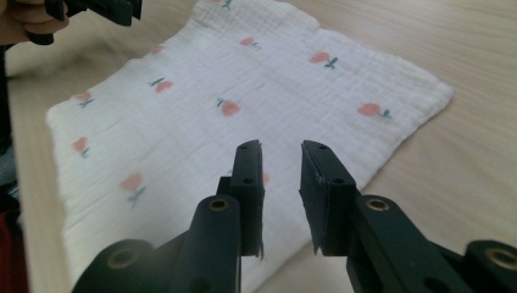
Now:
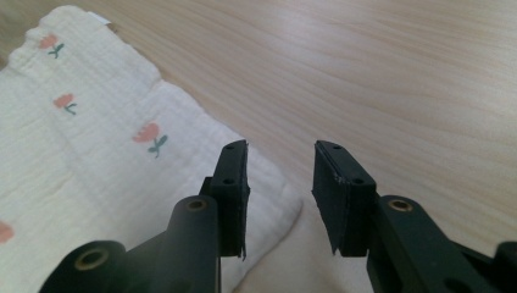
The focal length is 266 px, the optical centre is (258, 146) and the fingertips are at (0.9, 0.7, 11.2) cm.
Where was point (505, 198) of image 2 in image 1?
out of view
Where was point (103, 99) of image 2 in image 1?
[276, 41]
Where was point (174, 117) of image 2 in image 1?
[338, 49]
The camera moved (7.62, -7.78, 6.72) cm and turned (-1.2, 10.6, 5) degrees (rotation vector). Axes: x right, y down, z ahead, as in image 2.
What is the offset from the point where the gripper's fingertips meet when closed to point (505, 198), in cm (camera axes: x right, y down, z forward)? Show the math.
Match in image 1: out of view, so can't triangulate
Depth by eye ≈ 12.3 cm
Right of the camera = (x - centre x) * depth / focal length = (505 - 258) * 12.3 / 266 = 11.4 cm
Down from the camera = (y - centre y) * depth / focal length = (198 - 146) * 12.3 / 266 = 2.4 cm
From the fingertips = (right, down, depth) - fingertips = (11.4, 2.4, 12.3) - (0.9, 0.7, 11.2) = (10.5, 1.7, 1.1) cm
Is that point where the fingertips would close? no
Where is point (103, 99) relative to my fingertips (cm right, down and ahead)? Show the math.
Match in image 1: (276, 41)
Lens distortion: small
Without the rotation = (276, 41) rotated by (1.2, -10.6, -5) degrees = (217, 35)
Parallax in x = 217 - 103 = 114 px
Pixels from centre = 217 - 258 = -41 px
Depth = (focal length * move right - pixels from centre * move ahead) / parallax = (266 * 7.62 - (-41) * 6.72) / 114 = (2026.92 - (-275.52)) / 114 = 2302.44 / 114 = 20.2 cm
Right of the camera = (x - centre x) * depth / focal length = (103 - 258) * 20.2 / 266 = -11.8 cm
Down from the camera = (y - centre y) * depth / focal length = (99 - 146) * 20.2 / 266 = -3.6 cm
From the fingertips = (right, down, depth) - fingertips = (-11.8, -3.6, 20.2) - (0.9, 0.7, 11.2) = (-12.7, -4.3, 9.0) cm
Is that point where the fingertips would close? no
